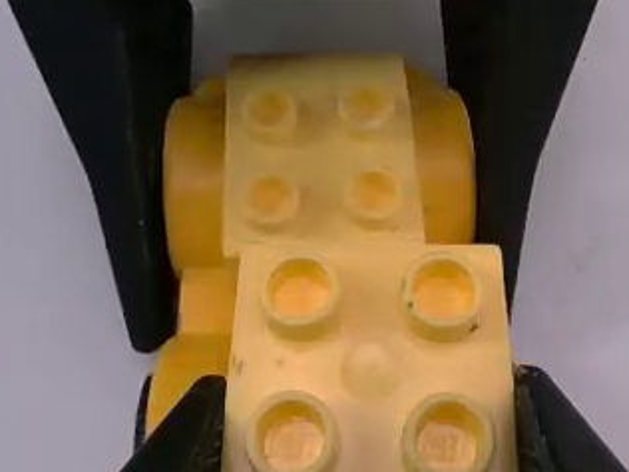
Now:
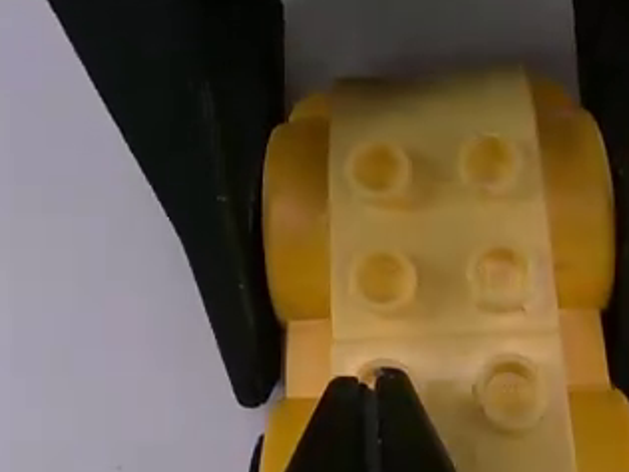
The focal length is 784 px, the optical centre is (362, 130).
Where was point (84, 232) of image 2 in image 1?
out of view
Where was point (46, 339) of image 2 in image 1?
out of view
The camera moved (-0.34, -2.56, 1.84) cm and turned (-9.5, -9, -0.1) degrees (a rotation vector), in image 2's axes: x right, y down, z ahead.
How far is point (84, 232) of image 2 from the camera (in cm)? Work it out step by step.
Same point in image 1: out of view, so can't triangulate
Depth ≈ 15.8 cm
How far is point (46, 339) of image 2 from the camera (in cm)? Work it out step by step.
Same point in image 1: out of view, so can't triangulate
Depth ≈ 15.0 cm
